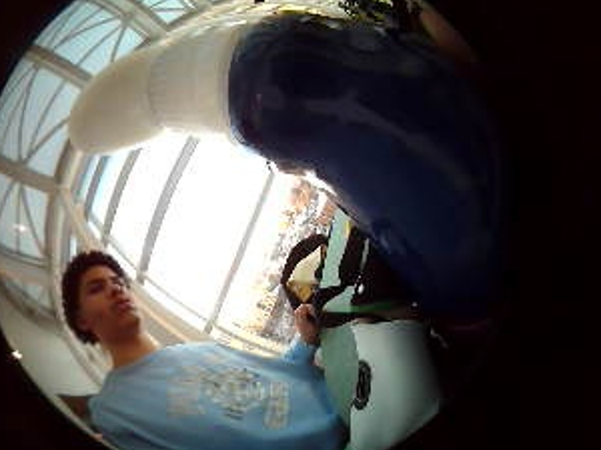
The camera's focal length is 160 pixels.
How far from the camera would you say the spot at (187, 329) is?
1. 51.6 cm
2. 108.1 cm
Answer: 2. 108.1 cm
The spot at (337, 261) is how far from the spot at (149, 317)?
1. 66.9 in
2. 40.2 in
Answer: 1. 66.9 in
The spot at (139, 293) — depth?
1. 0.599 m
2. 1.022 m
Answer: 2. 1.022 m
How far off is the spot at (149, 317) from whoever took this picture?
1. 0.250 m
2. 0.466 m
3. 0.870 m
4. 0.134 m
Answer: 3. 0.870 m
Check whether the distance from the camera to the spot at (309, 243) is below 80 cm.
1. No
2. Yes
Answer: 1. No
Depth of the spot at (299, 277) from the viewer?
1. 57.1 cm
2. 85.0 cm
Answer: 2. 85.0 cm
